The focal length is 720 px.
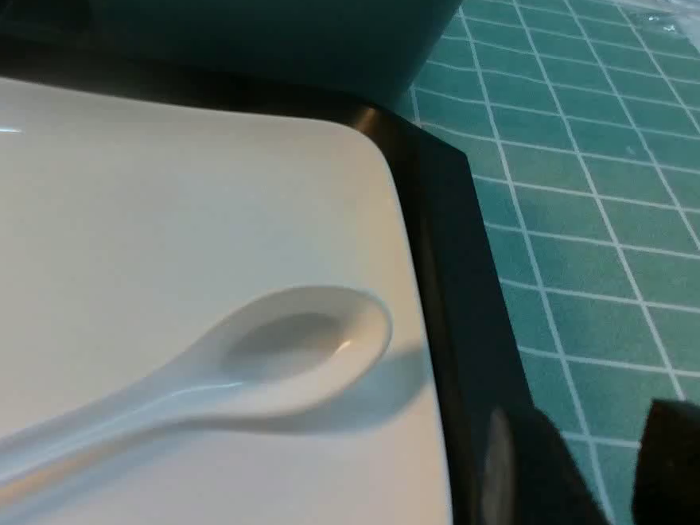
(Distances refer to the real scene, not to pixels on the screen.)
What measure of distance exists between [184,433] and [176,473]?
1.5 cm

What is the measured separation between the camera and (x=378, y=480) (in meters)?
0.235

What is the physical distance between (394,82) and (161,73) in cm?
12.3

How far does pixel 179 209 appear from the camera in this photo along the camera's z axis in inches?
12.26

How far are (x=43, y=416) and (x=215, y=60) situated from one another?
222 mm

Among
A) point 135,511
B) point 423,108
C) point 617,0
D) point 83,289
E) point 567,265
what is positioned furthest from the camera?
point 617,0

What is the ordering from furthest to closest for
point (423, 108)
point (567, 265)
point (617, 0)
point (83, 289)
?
point (617, 0)
point (423, 108)
point (567, 265)
point (83, 289)

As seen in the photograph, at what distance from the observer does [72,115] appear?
0.332 metres

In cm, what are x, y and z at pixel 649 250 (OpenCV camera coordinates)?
(14.6, -0.6, 35.6)

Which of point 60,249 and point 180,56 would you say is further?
point 180,56

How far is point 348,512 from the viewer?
226 mm

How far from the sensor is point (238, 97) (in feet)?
1.240

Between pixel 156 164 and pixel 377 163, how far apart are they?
0.102 m

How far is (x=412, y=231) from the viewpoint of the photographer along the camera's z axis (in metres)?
0.319

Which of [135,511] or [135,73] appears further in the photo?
[135,73]

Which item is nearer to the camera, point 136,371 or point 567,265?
point 136,371

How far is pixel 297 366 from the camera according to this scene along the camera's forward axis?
10.41 inches

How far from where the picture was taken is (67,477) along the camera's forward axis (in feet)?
0.713

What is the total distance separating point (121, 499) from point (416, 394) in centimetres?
10.6

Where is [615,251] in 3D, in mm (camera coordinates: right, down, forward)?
(128, -5, 352)

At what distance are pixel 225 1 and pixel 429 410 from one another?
22.3cm

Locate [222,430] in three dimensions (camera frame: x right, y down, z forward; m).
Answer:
(-0.042, 0.056, 0.239)

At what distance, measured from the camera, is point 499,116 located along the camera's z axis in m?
0.422
